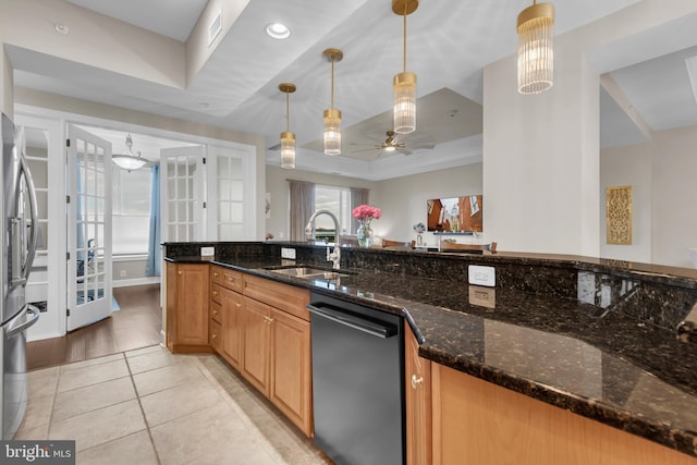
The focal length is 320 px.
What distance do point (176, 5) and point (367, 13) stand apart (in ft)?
5.21

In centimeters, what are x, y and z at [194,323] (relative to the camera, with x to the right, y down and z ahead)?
(-143, 85, 296)

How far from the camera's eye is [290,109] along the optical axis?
12.2ft

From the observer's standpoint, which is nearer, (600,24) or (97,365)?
(600,24)

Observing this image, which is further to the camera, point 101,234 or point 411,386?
point 101,234

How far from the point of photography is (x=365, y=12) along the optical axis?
2.04 m

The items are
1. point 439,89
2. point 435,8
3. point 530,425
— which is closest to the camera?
point 530,425

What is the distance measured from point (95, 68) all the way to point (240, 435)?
2941 millimetres

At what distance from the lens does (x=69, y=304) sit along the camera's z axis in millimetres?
3545

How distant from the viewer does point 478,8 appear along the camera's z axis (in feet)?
6.59

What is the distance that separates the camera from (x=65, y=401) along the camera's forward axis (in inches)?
85.6

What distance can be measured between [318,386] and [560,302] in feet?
3.71

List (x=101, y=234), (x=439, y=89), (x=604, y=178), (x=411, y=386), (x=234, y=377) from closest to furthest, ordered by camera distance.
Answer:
(x=411, y=386)
(x=234, y=377)
(x=439, y=89)
(x=101, y=234)
(x=604, y=178)

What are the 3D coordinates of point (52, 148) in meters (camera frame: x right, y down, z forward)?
(-3.15, -0.89, 3.40)

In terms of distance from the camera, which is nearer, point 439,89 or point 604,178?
point 439,89

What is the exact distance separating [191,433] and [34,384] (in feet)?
4.99

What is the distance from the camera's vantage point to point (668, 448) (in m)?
0.48

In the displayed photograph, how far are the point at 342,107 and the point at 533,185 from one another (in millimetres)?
2155

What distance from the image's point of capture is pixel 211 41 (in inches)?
93.5

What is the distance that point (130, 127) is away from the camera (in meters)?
3.77

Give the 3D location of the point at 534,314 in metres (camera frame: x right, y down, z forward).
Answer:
(0.61, 0.27, 1.05)

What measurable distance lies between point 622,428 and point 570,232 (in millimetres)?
2161

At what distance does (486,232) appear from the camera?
2.73 metres
